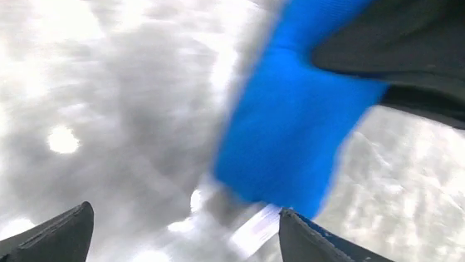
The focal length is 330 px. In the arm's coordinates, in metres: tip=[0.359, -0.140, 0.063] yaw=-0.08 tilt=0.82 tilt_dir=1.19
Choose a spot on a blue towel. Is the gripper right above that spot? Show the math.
Blue towel: at (296, 111)
Where the gripper would land: (161, 193)
Gap right in the picture: about 0.060 m
Gap up in the picture: about 0.050 m
Picture right, in the arm's axes = (cos(yaw), sin(yaw)) = (cos(-0.08), sin(-0.08)) = (0.997, -0.080)
Picture up, in the arm's axes = (-sin(yaw), cos(yaw)) = (0.080, 0.997)
Move = gap right * picture right + gap up * picture up = 0.060 * (0.997, -0.080) + 0.050 * (0.080, 0.997) = (0.064, 0.045) m
Target = tip + move = (0.359, -0.140) + (0.064, 0.045) = (0.423, -0.095) m
Distance to move = sqrt(0.064^2 + 0.045^2) = 0.078 m
Lined up (within 0.02 m)? 0.078 >= 0.02, so no
